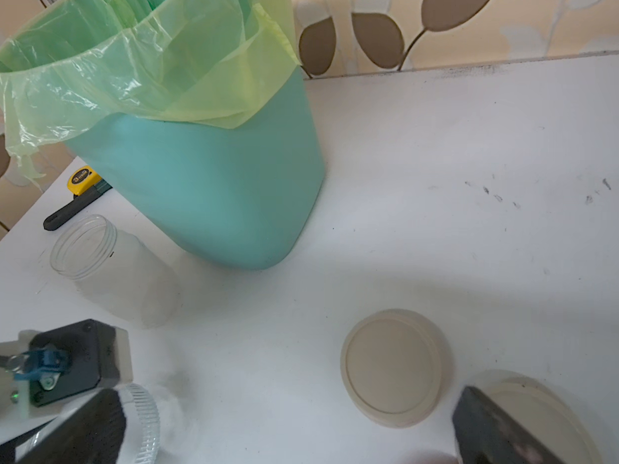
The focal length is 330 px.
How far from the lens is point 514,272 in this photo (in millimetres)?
318

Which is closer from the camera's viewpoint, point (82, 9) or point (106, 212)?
point (82, 9)

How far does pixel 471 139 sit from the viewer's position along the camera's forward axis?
417 mm

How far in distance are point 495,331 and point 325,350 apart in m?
0.145

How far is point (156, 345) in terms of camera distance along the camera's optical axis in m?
0.376

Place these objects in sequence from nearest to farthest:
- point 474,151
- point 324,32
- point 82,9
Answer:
point 82,9 < point 474,151 < point 324,32

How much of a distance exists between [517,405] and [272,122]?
27.9cm

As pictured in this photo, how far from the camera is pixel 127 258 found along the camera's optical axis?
32.5 centimetres

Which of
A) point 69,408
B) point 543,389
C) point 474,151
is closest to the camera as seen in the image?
point 69,408

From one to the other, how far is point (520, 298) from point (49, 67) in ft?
1.255

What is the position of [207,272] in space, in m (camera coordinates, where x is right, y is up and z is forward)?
(-0.130, -0.047, 0.415)

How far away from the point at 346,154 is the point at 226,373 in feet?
0.970

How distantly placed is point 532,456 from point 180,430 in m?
0.325

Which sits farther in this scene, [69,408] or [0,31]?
[0,31]

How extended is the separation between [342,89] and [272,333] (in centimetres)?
38.7

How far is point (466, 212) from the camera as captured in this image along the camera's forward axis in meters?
0.364

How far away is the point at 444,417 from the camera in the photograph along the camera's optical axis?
0.269m

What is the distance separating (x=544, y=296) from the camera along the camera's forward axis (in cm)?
30.0

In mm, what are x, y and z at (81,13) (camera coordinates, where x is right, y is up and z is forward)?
(-232, 206, 312)

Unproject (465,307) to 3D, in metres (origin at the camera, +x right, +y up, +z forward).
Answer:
(0.137, -0.062, 0.312)

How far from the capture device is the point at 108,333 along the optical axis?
174mm

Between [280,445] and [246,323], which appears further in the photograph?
[246,323]

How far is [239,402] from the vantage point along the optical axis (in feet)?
1.039
